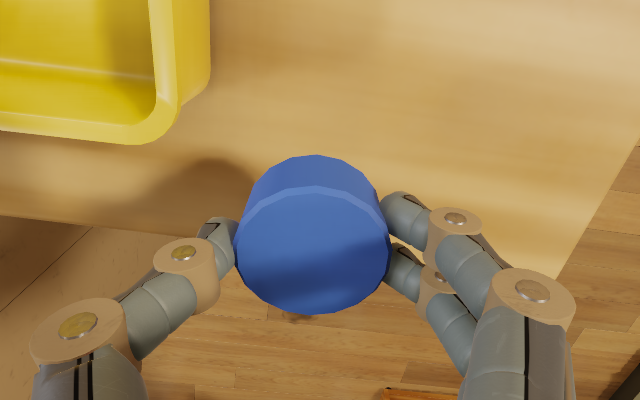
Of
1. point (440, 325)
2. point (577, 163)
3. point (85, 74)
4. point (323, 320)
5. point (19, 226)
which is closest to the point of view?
point (440, 325)

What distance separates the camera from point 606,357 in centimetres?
144.7

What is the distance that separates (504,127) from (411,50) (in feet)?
0.204

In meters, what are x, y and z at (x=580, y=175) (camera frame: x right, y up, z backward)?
(0.140, 0.013, -0.193)

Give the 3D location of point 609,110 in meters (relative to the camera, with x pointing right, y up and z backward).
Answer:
(0.142, 0.044, -0.176)

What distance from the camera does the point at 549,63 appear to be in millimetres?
166

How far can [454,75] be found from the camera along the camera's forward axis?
0.169m

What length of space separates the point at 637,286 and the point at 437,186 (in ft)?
5.059

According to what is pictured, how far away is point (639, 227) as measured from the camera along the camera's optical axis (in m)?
1.155

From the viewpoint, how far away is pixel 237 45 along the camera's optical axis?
16.2cm

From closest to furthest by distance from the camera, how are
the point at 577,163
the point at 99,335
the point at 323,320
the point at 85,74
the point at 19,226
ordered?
the point at 99,335
the point at 85,74
the point at 577,163
the point at 19,226
the point at 323,320

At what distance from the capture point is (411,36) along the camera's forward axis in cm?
16.1

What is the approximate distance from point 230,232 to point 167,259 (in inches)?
0.80

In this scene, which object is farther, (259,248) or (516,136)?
(516,136)

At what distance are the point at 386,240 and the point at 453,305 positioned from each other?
0.080 ft

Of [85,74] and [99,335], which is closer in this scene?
[99,335]

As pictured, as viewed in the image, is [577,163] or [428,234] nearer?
[428,234]

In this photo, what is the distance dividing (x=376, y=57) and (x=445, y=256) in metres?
0.110

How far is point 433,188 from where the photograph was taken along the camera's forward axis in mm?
196

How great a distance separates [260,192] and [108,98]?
0.278ft

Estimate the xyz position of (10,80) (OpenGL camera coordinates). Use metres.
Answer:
(-0.127, 0.049, -0.147)

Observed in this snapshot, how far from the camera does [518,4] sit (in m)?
0.155

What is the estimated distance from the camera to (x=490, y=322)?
6.6cm
